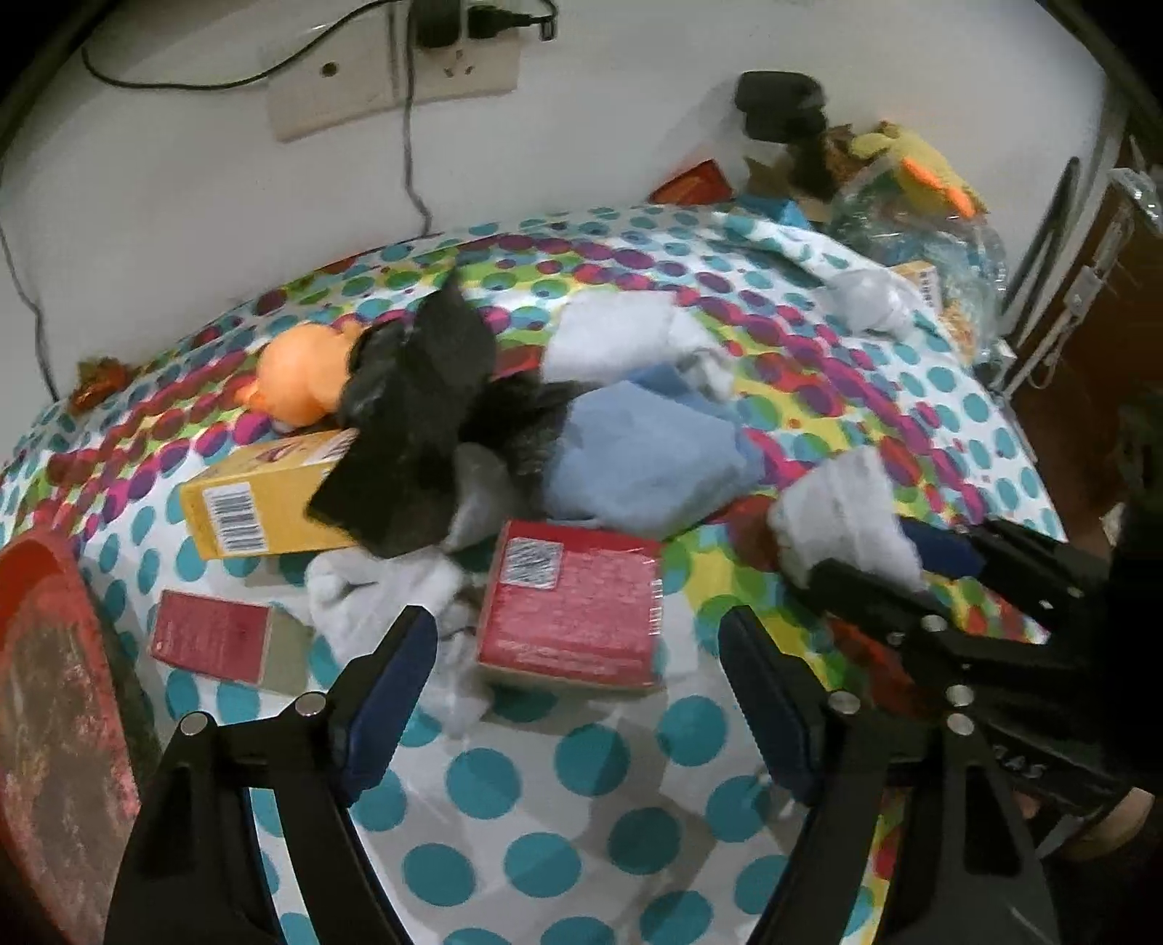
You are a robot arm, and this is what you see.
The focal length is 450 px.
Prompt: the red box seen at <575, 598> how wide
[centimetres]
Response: 4.5 cm

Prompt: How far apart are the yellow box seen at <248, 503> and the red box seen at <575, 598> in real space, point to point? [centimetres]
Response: 11.2 cm

